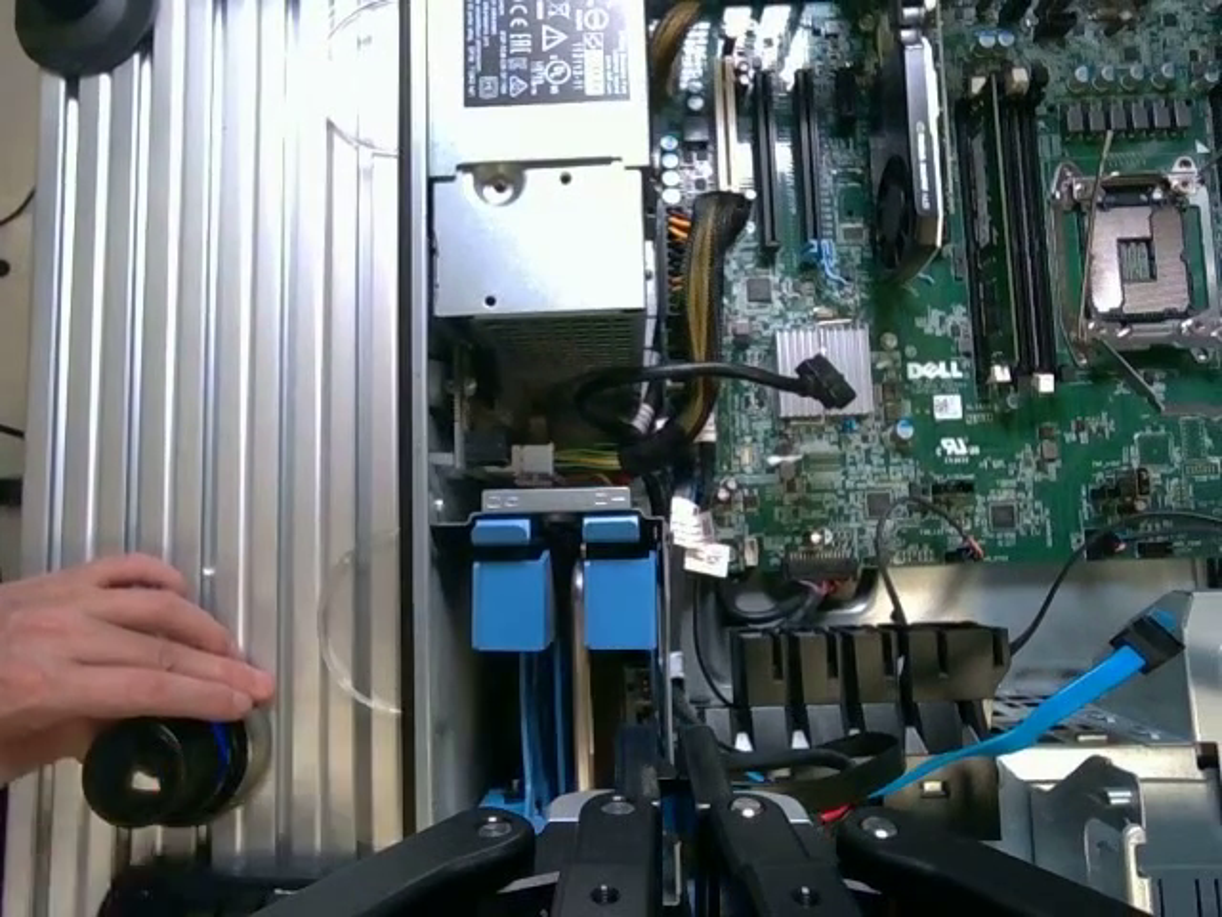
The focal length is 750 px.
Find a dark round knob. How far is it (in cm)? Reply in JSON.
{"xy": [155, 772], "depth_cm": 32.8}
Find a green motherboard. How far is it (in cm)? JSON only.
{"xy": [1054, 434], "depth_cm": 36.0}
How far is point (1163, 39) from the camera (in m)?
0.376
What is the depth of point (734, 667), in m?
0.300
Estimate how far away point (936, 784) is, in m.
0.269
